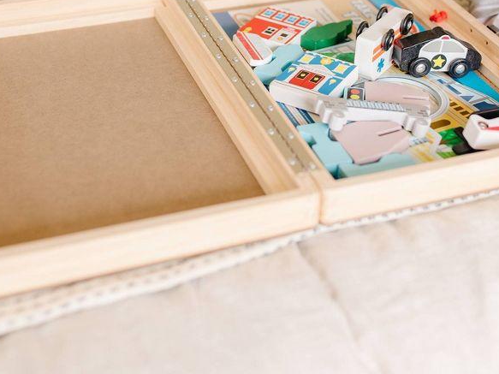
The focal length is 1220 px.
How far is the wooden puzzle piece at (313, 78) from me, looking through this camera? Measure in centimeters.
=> Approximately 106.4 centimetres.
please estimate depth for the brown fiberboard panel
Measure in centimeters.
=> 101.4 centimetres from the camera.
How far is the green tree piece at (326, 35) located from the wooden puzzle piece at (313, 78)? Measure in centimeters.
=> approx 8.5 centimetres
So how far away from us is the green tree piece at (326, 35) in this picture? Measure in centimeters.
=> It's 113.7 centimetres away.
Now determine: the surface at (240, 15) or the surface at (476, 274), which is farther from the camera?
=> The surface at (240, 15) lies farther out.
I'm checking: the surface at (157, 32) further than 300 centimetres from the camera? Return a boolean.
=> False
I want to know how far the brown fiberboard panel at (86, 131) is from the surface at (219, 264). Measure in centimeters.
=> Around 17.6 centimetres.
